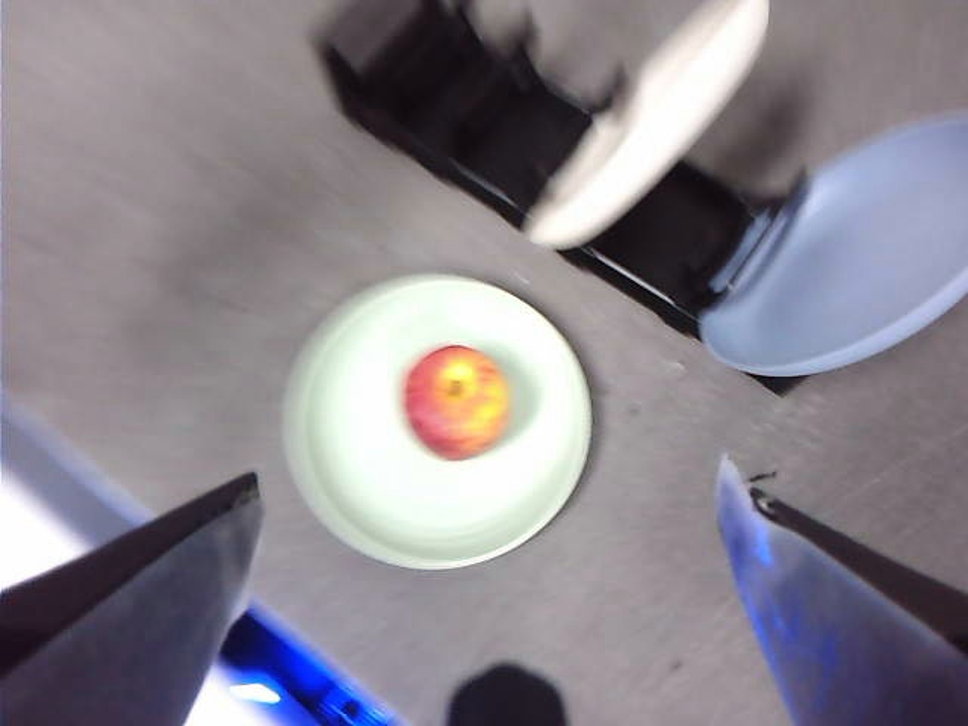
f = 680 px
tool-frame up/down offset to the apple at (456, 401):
3.9 inches down.
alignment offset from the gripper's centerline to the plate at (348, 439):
4.0 inches to the left / 5.8 inches down.
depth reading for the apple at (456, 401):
16.2 inches.
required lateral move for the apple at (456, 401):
Left.
